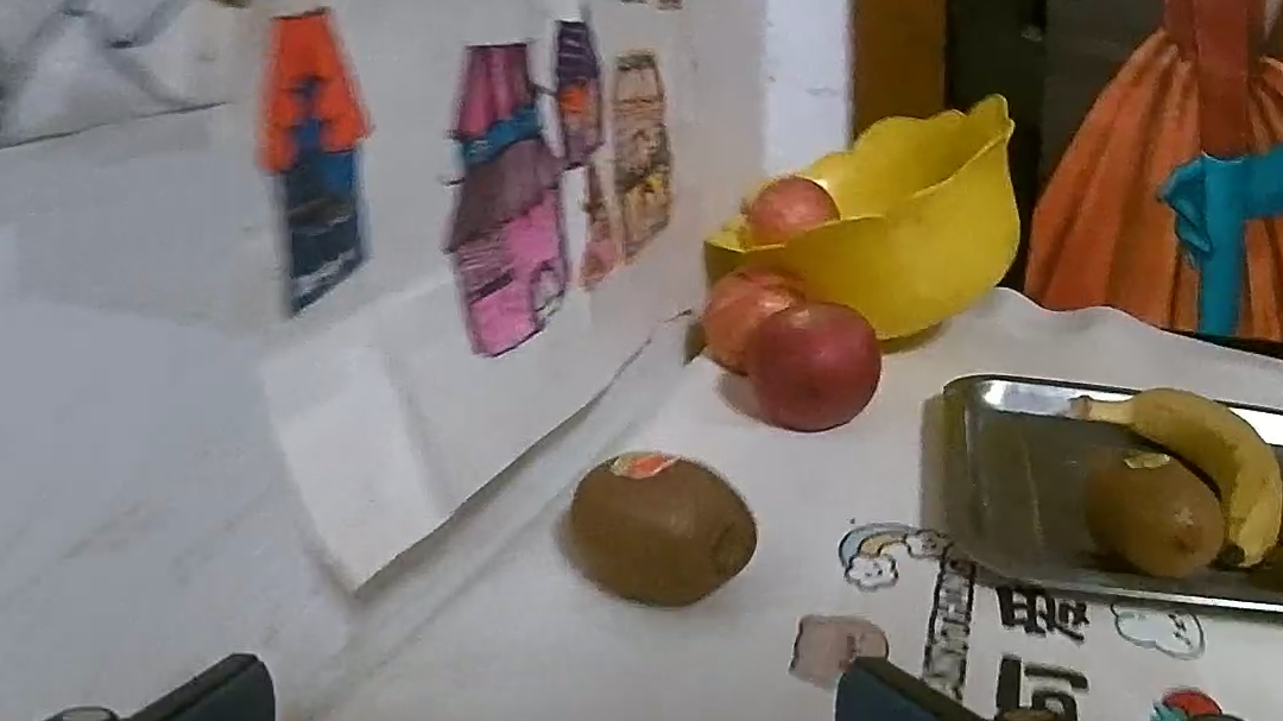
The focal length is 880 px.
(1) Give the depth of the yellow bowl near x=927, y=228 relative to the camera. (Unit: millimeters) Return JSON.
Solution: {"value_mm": 448}
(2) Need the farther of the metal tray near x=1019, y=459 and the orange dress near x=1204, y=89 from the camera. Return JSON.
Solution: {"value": "orange dress"}
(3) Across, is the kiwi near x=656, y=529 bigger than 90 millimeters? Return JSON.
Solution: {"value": false}
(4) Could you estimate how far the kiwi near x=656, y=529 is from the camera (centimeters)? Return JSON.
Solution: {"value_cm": 28.3}
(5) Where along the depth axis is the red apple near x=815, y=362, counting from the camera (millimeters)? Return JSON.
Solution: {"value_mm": 408}
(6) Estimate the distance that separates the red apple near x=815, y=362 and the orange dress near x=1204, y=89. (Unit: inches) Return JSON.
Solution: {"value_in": 29.8}
